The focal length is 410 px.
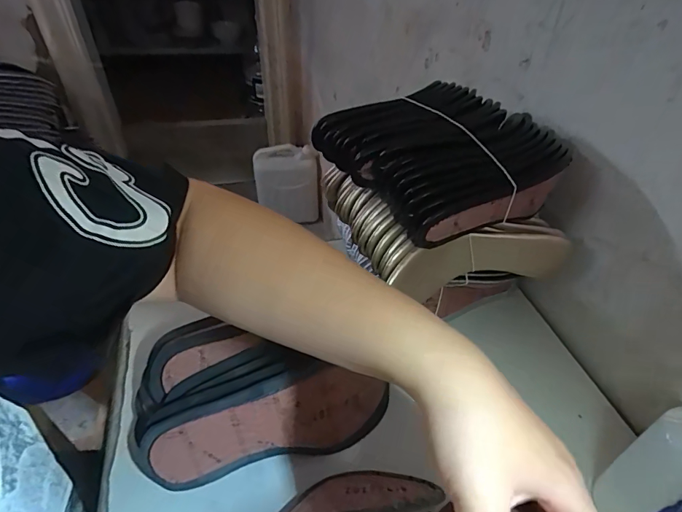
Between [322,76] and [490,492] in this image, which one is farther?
[322,76]

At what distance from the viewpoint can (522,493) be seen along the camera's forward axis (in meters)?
0.185

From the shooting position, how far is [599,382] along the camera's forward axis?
0.461 m

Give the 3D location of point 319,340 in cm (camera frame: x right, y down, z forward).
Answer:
(-1.3, 5.2, 25.4)

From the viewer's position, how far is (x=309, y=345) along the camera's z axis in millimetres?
266

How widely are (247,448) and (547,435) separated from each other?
28.9cm

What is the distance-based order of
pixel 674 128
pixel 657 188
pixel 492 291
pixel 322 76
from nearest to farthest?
pixel 674 128, pixel 657 188, pixel 492 291, pixel 322 76

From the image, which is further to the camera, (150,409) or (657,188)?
(150,409)

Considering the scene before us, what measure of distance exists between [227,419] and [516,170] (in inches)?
13.93

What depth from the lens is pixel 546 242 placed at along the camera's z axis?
40.6 cm

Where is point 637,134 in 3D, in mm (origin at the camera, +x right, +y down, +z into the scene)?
(287, -118, 368)

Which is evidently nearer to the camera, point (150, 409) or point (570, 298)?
point (150, 409)

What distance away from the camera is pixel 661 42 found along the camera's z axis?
12.80 inches

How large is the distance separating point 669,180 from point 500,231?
157 millimetres

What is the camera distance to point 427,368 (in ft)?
0.662

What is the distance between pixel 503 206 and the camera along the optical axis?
0.377 meters

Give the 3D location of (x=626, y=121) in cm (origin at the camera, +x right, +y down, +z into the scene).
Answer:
(28.2, -13.3, 37.4)

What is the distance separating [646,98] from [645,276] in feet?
0.556

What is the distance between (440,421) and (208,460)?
0.921 ft

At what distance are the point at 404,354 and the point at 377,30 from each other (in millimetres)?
909

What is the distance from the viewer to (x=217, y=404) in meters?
0.388

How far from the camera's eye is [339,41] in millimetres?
1180

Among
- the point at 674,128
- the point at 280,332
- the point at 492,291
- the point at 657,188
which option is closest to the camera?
the point at 280,332
